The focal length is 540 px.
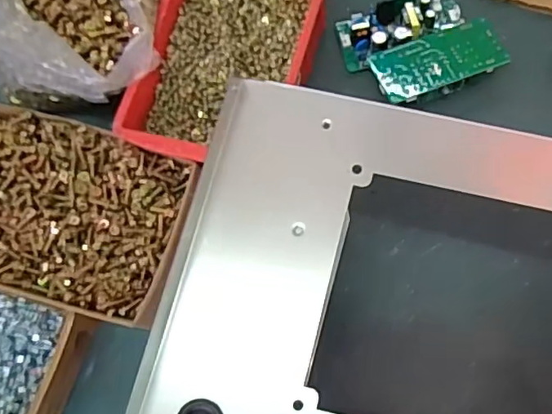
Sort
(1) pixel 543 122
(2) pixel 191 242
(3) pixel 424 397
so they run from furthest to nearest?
(1) pixel 543 122 → (3) pixel 424 397 → (2) pixel 191 242

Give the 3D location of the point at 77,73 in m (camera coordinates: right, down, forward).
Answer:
(-0.145, -0.099, 0.455)

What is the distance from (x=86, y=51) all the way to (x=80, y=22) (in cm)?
3.0

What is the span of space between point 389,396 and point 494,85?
0.29 meters

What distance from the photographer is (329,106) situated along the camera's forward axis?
379 millimetres

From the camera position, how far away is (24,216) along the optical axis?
472 mm

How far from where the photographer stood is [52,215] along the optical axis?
1.548 feet

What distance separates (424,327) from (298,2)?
299mm

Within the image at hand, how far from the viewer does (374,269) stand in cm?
45.0

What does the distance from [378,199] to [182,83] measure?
19.6cm

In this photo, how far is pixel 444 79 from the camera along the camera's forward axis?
46.0cm

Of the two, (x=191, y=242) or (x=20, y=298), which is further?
(x=20, y=298)

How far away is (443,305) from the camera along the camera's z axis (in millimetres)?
432

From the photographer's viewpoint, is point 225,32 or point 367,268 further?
point 225,32

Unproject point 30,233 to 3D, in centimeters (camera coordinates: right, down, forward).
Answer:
(-18.8, 2.3, 46.6)

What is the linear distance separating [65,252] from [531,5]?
47.1cm

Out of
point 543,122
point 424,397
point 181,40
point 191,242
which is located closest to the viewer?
point 191,242

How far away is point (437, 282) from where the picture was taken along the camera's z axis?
0.44 m

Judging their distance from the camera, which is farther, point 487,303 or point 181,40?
point 181,40

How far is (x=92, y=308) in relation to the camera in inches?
17.51

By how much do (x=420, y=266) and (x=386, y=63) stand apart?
181mm

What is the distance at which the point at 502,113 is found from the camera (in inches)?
18.37

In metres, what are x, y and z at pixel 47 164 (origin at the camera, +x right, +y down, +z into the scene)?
(-0.182, -0.032, 0.489)
